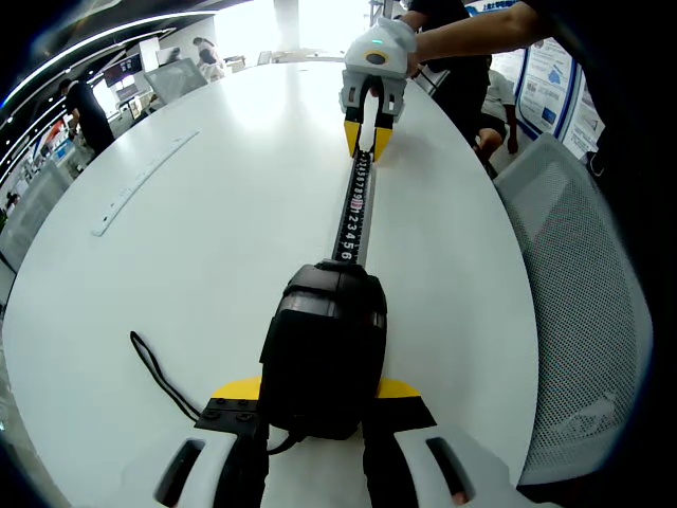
The camera sees the point at [403, 258] at a depth of 20 cm.
In camera coordinates, the point at [233, 406] has a depth of 7 cm.
The camera's distance to the point at [360, 436] comes out to 12 cm.
Measured from the camera, the point at [396, 248] is 20 cm away.
The camera sees the point at [201, 410] at a depth of 12 cm.
Taking the point at [427, 349] as the reference, the point at [175, 123] is farther away by 27 cm.
Going straight from the point at [175, 123] to the point at [233, 406] covers 70 cm.
